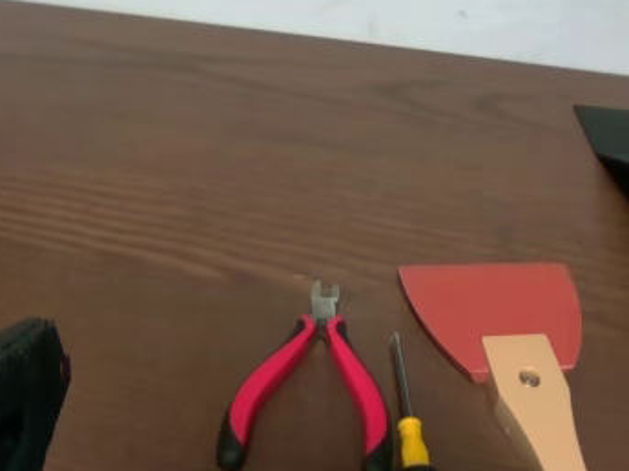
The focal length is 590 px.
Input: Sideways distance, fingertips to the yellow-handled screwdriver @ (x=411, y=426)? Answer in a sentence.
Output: Measured sideways from the fingers, the position of the yellow-handled screwdriver @ (x=411, y=426) is 2.3 cm to the right.
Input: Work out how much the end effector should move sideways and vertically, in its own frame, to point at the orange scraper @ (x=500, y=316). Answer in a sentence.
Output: Aligning the claw with the orange scraper @ (x=500, y=316) in the gripper frame takes 7.4 cm to the right and 14.1 cm down.
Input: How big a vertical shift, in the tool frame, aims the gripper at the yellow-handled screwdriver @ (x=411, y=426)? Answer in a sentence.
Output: For the arm to point straight at the yellow-handled screwdriver @ (x=411, y=426), its up/down shift in the gripper's own frame is 14.5 cm down.
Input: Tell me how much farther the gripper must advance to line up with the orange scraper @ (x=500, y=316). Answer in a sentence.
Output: The axial distance from the jaws to the orange scraper @ (x=500, y=316) is 16.5 cm.
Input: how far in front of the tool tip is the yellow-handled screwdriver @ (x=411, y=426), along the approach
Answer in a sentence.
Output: The along-axis distance from the fingertips to the yellow-handled screwdriver @ (x=411, y=426) works out to 10.3 cm.
